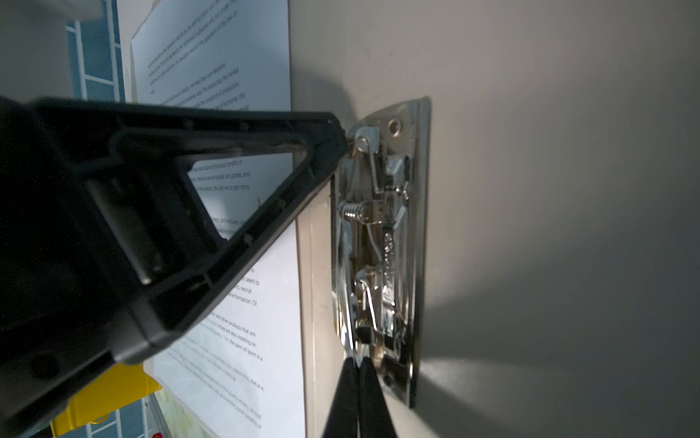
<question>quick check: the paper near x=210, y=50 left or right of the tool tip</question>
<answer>The answer is left.</answer>
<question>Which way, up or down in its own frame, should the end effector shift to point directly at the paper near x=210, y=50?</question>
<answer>Shift up.</answer>
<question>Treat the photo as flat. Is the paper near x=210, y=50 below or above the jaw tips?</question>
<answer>The paper near x=210, y=50 appears above the jaw tips in the photo.</answer>
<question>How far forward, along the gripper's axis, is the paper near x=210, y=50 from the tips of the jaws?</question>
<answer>0.126 meters more.</answer>
